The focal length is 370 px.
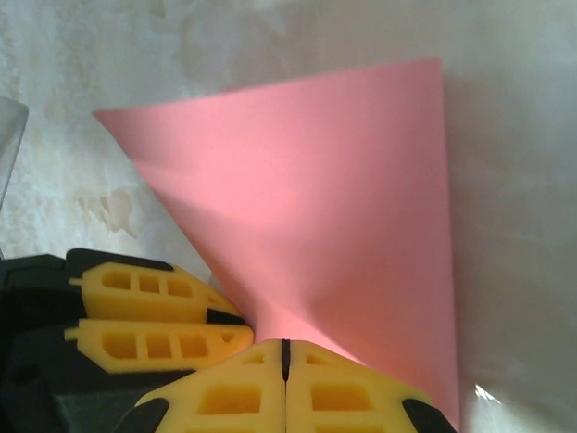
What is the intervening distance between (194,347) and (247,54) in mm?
102

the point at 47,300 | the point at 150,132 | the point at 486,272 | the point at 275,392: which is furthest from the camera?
the point at 150,132

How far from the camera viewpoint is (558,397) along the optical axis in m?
0.08

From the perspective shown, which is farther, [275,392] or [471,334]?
[471,334]

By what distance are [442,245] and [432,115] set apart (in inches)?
1.26

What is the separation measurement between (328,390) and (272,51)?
0.10m

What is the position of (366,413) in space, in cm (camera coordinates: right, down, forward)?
(1.3, 3.3, 6.0)

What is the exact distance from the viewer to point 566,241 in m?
0.08

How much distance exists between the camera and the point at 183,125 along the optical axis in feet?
0.51

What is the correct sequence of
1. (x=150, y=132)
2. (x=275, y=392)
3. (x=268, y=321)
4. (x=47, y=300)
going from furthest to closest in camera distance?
(x=150, y=132), (x=268, y=321), (x=47, y=300), (x=275, y=392)

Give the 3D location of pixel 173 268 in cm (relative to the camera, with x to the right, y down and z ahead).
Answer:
(-4.7, 2.1, 15.0)

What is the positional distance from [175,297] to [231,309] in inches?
0.90

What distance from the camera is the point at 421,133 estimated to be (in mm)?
90

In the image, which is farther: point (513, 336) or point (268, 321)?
point (268, 321)

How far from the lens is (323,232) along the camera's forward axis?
0.11m

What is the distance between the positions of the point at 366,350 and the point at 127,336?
2.87 inches

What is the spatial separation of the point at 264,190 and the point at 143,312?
61 mm

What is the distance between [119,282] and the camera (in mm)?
133

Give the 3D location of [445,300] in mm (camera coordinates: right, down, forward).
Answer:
(40, 22, 93)

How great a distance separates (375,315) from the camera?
0.346 ft

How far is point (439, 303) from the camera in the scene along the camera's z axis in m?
0.09

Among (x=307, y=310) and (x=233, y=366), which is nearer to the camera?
(x=233, y=366)

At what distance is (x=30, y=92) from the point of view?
282mm
